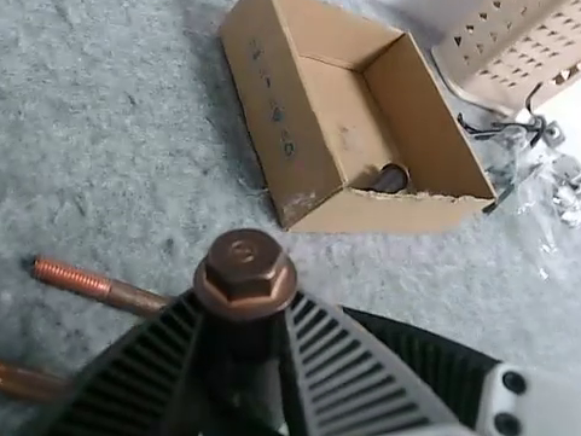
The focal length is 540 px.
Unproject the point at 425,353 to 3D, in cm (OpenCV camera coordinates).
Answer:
(3.0, 3.0, 12.5)

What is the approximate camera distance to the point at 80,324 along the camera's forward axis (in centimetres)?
20.5

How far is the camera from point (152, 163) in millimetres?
268

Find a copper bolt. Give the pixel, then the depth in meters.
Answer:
[243,272], 0.112 meters

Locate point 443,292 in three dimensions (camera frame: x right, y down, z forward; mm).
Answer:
(101, 50, 367)

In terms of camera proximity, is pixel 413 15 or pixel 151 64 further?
pixel 413 15

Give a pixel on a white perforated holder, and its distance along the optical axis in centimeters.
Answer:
[532, 16], 55.2 centimeters

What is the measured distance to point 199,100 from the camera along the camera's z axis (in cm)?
31.4

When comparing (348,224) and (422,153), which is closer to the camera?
(348,224)

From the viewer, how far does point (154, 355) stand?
0.101 metres

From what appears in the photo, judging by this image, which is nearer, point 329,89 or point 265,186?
point 265,186

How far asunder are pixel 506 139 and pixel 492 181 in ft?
0.266

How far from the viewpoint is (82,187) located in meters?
0.236

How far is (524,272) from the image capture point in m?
0.453

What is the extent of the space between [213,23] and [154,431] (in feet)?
1.063

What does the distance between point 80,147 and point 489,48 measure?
47.8 cm

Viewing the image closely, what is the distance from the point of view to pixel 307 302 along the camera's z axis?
11.5 cm

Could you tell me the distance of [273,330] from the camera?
113 millimetres

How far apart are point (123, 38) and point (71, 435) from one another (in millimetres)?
266
